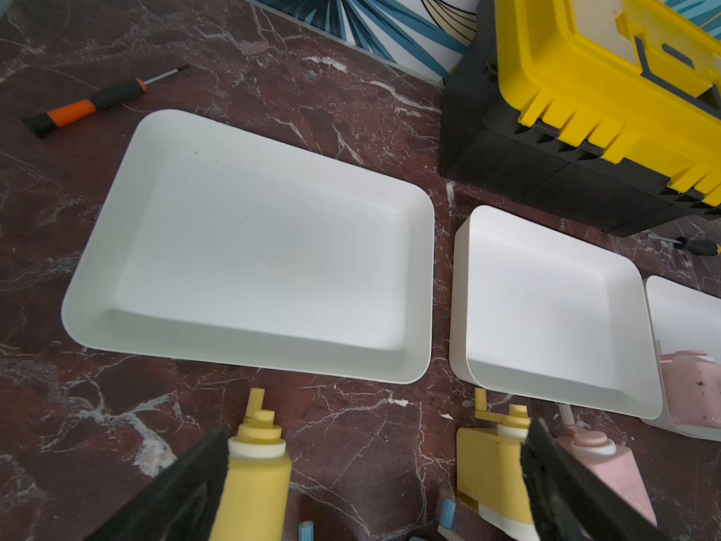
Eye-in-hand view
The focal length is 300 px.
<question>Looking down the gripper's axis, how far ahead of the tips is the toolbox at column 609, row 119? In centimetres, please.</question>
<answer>23.2 centimetres</answer>
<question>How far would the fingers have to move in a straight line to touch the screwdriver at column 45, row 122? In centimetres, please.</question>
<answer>35.0 centimetres</answer>
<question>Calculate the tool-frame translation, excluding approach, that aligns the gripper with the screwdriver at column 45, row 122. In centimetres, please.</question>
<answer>left: 26.9 centimetres, up: 7.7 centimetres</answer>
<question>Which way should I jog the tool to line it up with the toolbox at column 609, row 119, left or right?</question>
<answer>right</answer>
